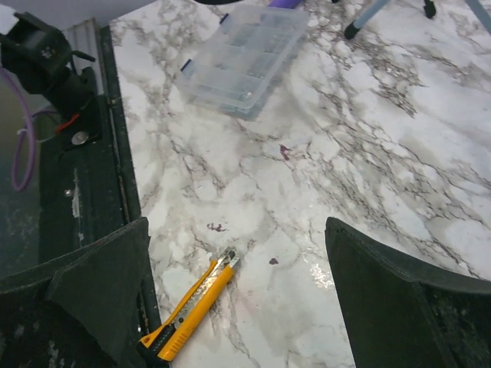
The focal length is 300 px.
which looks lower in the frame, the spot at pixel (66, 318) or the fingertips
the spot at pixel (66, 318)
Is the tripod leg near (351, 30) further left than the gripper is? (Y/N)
N
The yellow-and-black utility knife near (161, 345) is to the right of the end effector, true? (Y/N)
N
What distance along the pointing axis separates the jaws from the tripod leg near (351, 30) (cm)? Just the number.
40.2
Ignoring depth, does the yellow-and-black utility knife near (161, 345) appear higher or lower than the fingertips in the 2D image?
lower
